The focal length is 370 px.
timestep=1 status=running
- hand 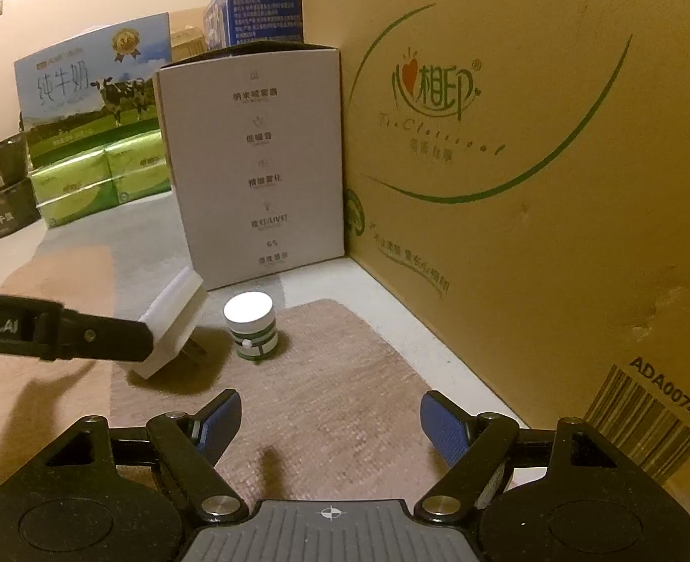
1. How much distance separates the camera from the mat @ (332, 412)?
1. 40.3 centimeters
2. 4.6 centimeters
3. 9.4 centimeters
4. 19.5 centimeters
4. 19.5 centimeters
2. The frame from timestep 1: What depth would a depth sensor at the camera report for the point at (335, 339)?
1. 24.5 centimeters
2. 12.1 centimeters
1. 24.5 centimeters
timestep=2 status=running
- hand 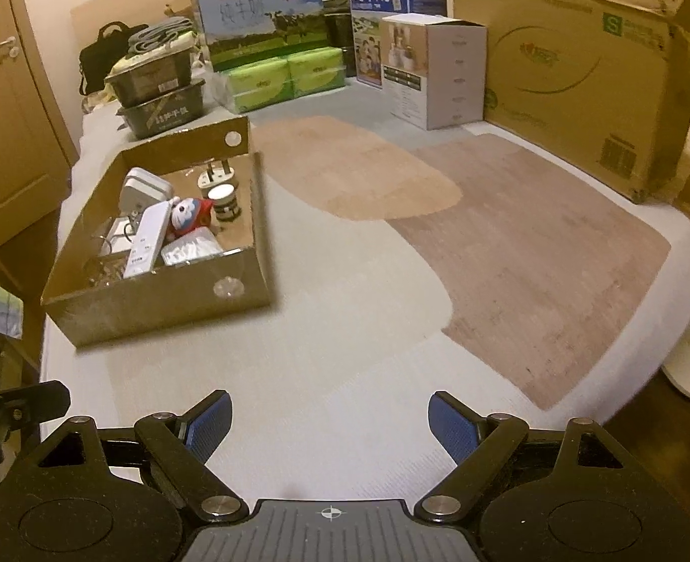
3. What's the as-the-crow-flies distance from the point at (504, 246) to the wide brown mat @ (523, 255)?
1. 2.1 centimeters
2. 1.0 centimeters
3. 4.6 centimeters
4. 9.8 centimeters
1. 2.1 centimeters
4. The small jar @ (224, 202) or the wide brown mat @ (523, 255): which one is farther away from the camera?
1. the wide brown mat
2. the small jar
2. the small jar
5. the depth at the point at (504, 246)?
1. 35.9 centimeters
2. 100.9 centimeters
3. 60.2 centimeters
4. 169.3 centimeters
1. 35.9 centimeters
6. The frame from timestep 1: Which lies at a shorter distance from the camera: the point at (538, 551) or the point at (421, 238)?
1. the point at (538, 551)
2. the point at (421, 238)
1. the point at (538, 551)
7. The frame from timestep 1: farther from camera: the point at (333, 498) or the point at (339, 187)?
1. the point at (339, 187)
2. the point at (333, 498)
1. the point at (339, 187)
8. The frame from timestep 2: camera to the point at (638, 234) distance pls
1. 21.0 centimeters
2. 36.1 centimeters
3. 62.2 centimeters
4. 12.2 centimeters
2. 36.1 centimeters
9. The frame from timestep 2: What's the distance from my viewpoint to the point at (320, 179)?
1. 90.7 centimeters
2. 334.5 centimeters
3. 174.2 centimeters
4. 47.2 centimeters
4. 47.2 centimeters
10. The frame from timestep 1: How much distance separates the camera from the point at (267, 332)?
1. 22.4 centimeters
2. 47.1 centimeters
1. 22.4 centimeters
